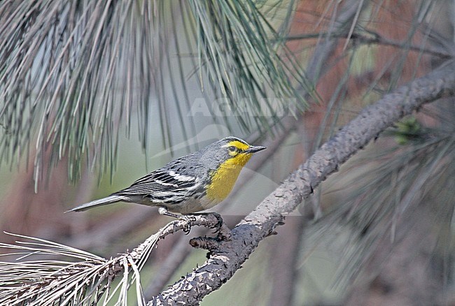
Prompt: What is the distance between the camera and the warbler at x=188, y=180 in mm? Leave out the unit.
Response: 483

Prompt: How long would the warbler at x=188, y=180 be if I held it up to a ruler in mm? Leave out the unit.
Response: 120

